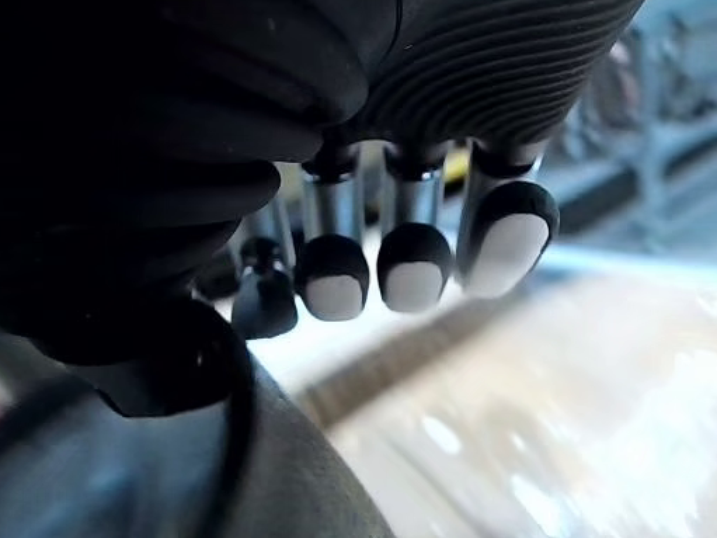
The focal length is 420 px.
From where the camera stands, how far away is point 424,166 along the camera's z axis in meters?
0.12

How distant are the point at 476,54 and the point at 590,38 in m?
0.02

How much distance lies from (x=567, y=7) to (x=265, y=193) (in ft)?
0.16

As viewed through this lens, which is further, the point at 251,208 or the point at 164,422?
the point at 164,422

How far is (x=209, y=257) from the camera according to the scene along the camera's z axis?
0.07 m

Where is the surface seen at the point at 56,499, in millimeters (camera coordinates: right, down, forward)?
(-60, 45, 79)

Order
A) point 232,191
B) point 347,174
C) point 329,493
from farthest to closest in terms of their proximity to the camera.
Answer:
point 347,174, point 329,493, point 232,191

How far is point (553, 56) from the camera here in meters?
0.07

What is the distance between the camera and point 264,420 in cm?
8.2

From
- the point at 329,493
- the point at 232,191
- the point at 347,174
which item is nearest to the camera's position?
the point at 232,191

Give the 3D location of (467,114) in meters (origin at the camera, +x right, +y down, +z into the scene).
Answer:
(0.019, -0.027, 0.080)

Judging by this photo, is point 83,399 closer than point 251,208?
No

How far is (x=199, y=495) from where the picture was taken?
0.07m

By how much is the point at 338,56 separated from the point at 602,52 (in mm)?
58

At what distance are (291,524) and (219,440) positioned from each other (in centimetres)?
2.1

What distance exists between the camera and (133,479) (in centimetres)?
7.9

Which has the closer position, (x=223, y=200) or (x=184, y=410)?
(x=223, y=200)

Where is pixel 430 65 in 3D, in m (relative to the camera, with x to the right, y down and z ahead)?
(0.011, -0.030, 0.067)

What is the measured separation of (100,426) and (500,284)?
114 millimetres

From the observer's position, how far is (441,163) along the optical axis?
0.12 metres

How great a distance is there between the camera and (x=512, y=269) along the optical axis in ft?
0.42

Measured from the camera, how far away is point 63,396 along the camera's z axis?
9.8 centimetres

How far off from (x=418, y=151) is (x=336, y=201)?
0.081 ft
